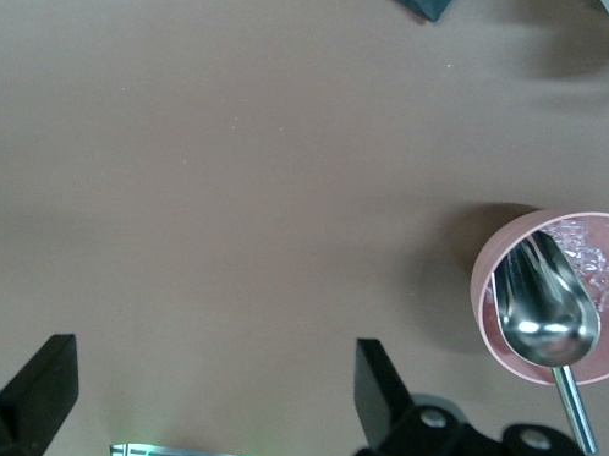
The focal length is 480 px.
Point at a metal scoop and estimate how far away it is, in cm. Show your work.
Position in the image: (544, 309)
Edge pixels: (534, 364), (599, 320)
Span in the image = √((599 - 534)² + (364 - 320)²) = 78 px
Actual span ≈ 8.1 cm
Depth = focal length · actual span / span in the image = 480 · 8.1 / 78 = 49.8 cm
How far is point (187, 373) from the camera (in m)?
0.621
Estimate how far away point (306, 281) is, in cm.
58.4
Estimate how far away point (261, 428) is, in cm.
63.8
